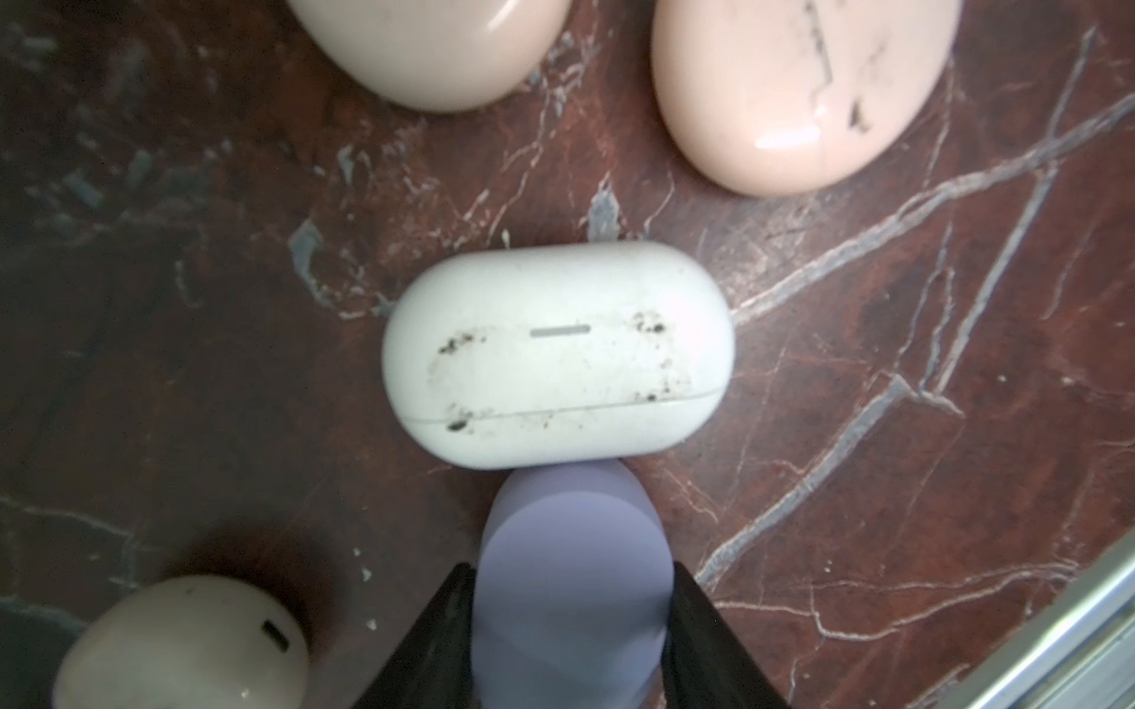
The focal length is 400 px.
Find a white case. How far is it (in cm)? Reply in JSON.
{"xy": [557, 353], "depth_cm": 6.8}
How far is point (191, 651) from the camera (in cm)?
8.5
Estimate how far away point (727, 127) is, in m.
0.066
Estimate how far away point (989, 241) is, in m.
0.092
